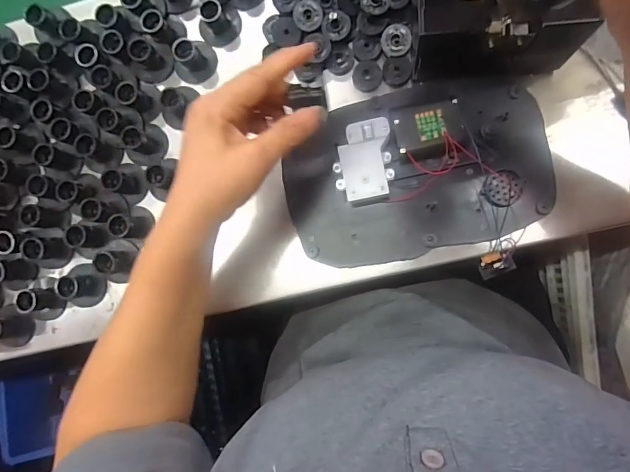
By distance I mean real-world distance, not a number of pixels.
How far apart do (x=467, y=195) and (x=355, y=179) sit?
0.329 feet

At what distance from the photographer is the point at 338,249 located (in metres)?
0.36

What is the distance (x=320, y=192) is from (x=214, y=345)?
1.376 ft

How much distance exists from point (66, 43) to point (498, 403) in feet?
1.62

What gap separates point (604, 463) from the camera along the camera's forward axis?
197 mm

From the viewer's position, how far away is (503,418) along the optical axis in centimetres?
24.2

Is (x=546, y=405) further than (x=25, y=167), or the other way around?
(x=25, y=167)

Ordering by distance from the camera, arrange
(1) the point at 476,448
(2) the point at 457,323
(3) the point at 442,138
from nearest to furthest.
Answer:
(1) the point at 476,448
(3) the point at 442,138
(2) the point at 457,323

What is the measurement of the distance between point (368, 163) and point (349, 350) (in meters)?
0.19

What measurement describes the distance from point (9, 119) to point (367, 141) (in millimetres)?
367

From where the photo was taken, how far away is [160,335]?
30.1 cm

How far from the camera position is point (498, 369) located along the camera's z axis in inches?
10.57

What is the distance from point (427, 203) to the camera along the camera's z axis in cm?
35.0

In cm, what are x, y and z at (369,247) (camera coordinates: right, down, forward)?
(5.0, 1.1, 35.7)

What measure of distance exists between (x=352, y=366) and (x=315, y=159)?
0.18 meters

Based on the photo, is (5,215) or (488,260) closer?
(488,260)

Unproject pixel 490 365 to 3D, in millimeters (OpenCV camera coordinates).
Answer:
(125, 92, 273)

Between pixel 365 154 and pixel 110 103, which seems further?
pixel 110 103

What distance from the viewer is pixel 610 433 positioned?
0.663 ft

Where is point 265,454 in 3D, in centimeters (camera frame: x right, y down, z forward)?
(-2.9, 13.4, 24.7)

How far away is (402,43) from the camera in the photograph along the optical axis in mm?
357

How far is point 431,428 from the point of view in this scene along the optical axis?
0.25 m

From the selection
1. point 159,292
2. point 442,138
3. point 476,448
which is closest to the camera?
point 476,448
